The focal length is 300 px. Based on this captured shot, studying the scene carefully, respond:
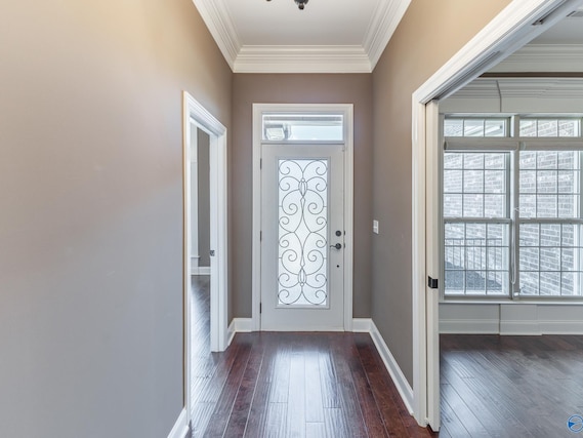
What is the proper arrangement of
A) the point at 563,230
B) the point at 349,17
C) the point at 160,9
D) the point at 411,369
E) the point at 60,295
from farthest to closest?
the point at 563,230, the point at 349,17, the point at 411,369, the point at 160,9, the point at 60,295

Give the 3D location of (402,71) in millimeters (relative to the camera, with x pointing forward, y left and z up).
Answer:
(2286, -861, 1142)

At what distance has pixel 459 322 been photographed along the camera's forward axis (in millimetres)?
3301

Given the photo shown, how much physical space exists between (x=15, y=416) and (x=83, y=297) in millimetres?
348

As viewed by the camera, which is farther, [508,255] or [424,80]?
[508,255]

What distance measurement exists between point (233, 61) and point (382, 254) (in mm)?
2559

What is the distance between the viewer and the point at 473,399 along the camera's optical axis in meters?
2.18

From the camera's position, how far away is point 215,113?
2670 millimetres

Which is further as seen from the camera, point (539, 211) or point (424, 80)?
point (539, 211)

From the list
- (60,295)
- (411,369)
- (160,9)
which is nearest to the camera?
(60,295)

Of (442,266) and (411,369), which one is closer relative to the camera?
(411,369)

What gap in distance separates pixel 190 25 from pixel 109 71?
1.14m

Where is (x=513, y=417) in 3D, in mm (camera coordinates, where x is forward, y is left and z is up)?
(1982, -1518, -1353)

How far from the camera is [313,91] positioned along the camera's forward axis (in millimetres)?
3307

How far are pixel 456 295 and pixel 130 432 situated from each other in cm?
329

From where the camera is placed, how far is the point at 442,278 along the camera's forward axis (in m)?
3.38

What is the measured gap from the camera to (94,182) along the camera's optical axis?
1123 mm

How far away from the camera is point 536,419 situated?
1970 mm

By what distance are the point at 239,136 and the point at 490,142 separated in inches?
109

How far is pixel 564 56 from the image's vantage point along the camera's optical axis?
3011mm

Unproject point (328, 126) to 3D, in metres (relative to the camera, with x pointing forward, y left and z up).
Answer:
(3.38, -0.42, 1.04)

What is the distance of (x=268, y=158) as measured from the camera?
11.1 feet

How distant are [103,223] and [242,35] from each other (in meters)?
2.55
